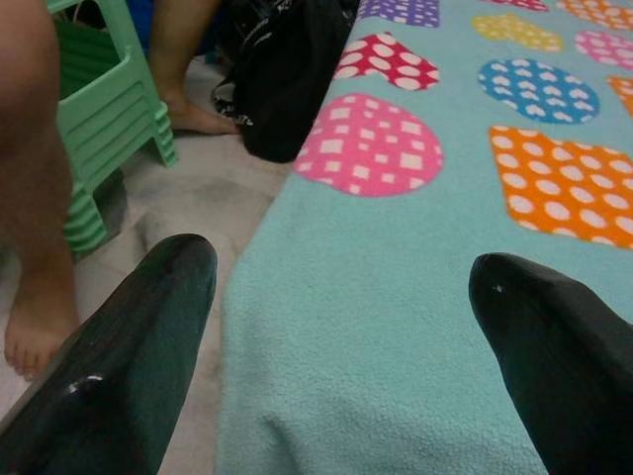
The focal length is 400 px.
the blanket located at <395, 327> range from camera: 22.0 cm
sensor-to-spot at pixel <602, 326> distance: 6.5 cm
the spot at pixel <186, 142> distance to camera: 97.9 cm
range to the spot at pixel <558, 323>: 6.8 cm
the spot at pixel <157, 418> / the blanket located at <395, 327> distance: 16.7 cm
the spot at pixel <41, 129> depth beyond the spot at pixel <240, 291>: 14.4 cm
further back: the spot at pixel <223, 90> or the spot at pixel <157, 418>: the spot at pixel <223, 90>
